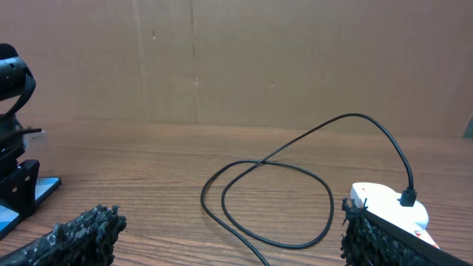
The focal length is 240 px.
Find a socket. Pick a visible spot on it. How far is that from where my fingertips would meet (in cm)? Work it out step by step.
Where the fingertips would meet: at (233, 220), depth ≈ 9.5 cm
Socket: at (388, 207), depth ≈ 28.3 cm
Ahead = object depth - fingertip depth = 28.3 - 9.5 = 18.8 cm
Right of the fingertips ≈ 18.4 cm
Down from the fingertips ≈ 5.5 cm
Distance = √(ahead² + right² + down²) = √(18.8² + 18.4² + 5.5²) = 26.9 cm
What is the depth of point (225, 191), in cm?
39.7
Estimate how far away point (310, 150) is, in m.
0.518
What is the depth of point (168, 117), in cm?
66.2
